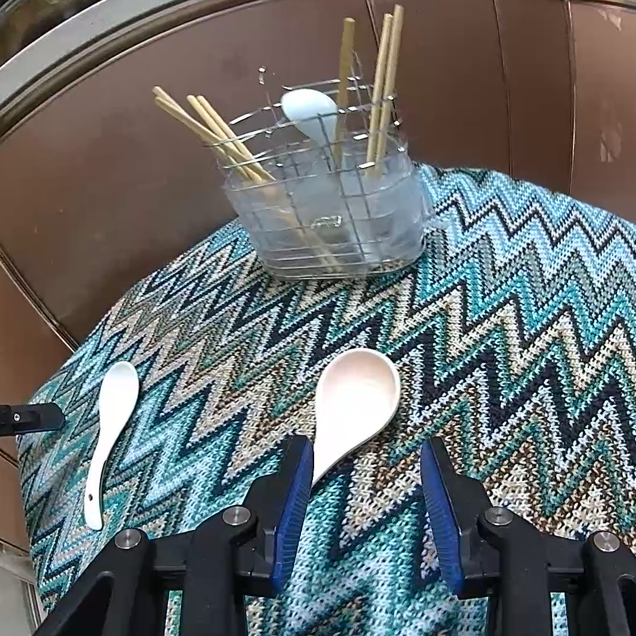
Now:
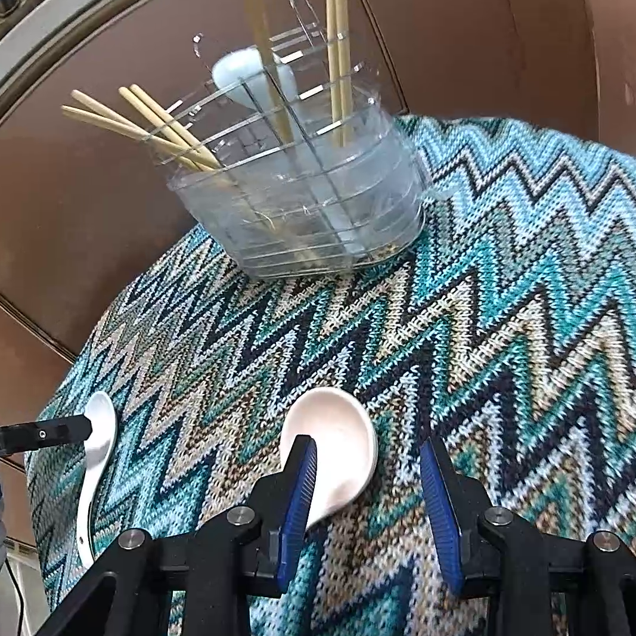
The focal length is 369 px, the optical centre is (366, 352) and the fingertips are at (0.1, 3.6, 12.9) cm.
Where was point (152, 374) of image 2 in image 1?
[176, 351]
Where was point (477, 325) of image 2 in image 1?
[466, 319]
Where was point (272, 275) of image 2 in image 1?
[295, 276]
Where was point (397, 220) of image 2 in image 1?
[407, 241]
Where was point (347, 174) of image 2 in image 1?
[378, 199]
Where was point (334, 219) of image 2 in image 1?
[360, 233]
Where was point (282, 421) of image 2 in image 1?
[311, 383]
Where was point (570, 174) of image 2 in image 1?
[540, 217]
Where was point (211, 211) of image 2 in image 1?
[257, 216]
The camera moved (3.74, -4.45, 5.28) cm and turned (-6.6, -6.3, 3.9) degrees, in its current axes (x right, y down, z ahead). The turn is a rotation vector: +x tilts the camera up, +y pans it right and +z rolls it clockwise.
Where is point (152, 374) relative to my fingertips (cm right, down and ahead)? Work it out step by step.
In image 1: (176, 351)
Lens distortion: too large to triangulate
Depth: about 26.9 cm
Right of the camera: about -17.8 cm
Down from the camera: about 1.8 cm
From the fingertips = (right, down, depth) - fingertips = (-17.8, 1.8, 26.9) - (0.1, 3.6, 12.9) = (-17.9, -1.8, 14.0) cm
Between the fingers? no
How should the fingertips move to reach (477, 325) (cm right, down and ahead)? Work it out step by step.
In image 1: (466, 319)
Lens distortion: small
With the camera's turn undone = (466, 319) rotated by (6.6, 6.3, -3.9) degrees = (509, 265)
Parallax in y = 265 - 325 = -60 px
Pixels from centre = 265 - 352 = -87 px
Depth = (focal length * move down - pixels from centre * move ahead) / parallax = (369 * (-4.45) - (-87) * 5.28) / (-60) = (-1642.05 - (-459.36)) / (-60) = -1182.69 / (-60) = 19.7 cm
Right of the camera: about 6.1 cm
Down from the camera: about -1.5 cm
From the fingertips = (right, down, depth) - fingertips = (6.1, -1.5, 19.7) - (0.1, 3.6, 12.9) = (6.0, -5.1, 6.8) cm
Between the fingers? no
